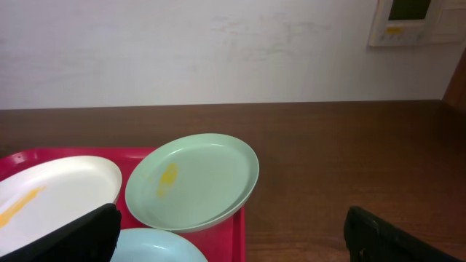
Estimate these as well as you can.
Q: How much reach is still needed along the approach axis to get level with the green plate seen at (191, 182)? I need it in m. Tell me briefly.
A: 0.213m more.
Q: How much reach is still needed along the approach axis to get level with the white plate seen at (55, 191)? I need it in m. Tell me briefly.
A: 0.203m more.
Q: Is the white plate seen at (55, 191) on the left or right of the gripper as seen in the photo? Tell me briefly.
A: The white plate seen at (55, 191)? left.
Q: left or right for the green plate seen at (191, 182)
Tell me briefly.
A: Left, that's it.
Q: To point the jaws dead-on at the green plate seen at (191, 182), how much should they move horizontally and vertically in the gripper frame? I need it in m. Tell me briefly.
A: Go 0.059m left and 0.143m down.
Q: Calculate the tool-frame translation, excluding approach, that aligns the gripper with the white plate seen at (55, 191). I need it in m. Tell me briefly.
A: Go 0.260m left and 0.155m down.
